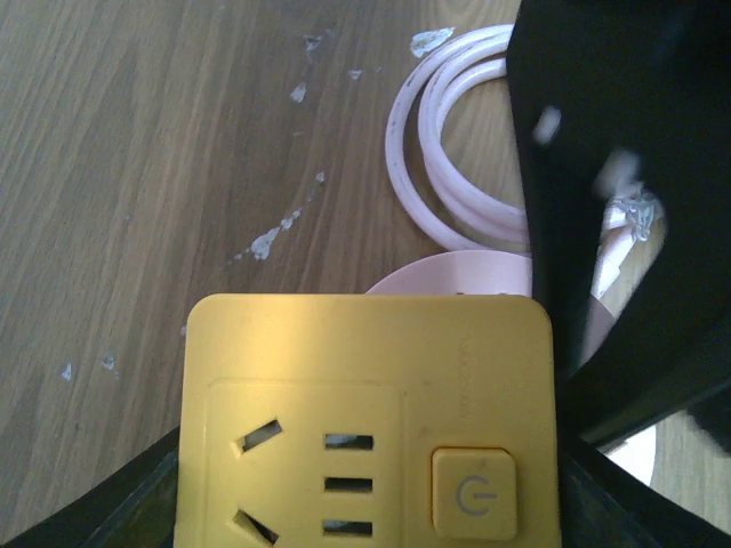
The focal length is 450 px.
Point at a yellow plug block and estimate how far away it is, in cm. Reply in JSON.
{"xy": [356, 421], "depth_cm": 6.9}
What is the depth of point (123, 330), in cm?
16.3
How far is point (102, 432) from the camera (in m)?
0.155
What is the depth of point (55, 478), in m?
0.151
